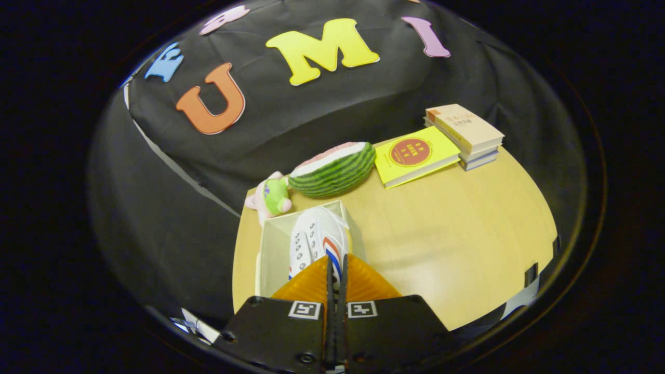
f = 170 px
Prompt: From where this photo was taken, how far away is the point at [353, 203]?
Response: Around 513 millimetres

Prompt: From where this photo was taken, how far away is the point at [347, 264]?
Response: Around 124 millimetres

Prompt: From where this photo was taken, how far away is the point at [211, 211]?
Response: Around 748 millimetres

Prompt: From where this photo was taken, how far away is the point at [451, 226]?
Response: Around 353 millimetres

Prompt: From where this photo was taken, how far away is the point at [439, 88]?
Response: Around 530 millimetres

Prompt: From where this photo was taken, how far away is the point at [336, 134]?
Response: Around 671 millimetres

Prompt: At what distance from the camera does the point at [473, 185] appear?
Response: Around 397 millimetres

